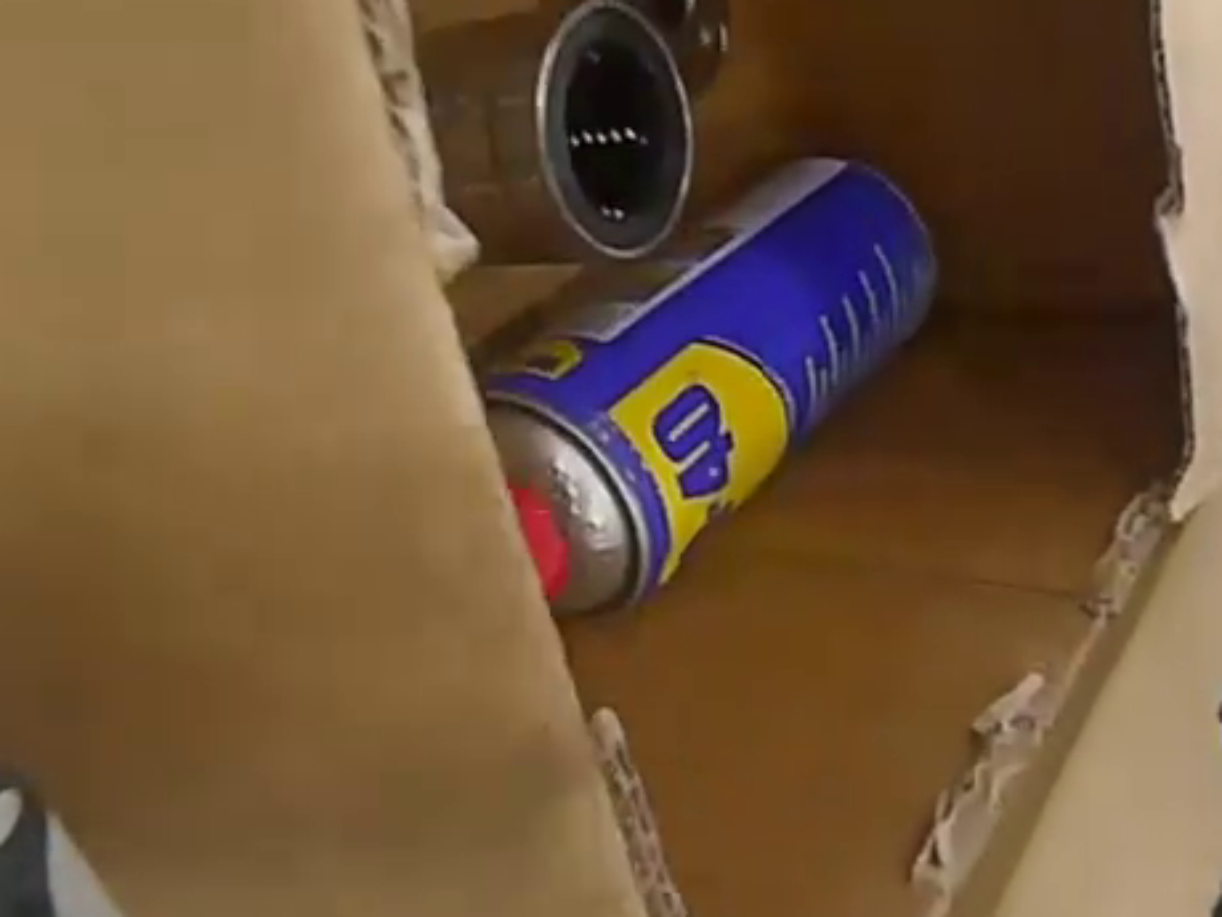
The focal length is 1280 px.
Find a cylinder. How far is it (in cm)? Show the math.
Pixel: (556, 118)
Edges: (540, 16), (590, 258)
Size in the image = sqrt((590 - 540)^2 + (258 - 16)^2) = 247 px
Physical size: about 5.0 cm
Depth = focal length * physical size / size in the image = 1280 * 5.0 / 247 = 25.9 cm
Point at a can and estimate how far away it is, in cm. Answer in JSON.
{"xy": [649, 410], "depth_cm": 28.5}
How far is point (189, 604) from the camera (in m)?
0.12
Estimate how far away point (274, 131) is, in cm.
10.0
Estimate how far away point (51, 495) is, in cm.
11.5
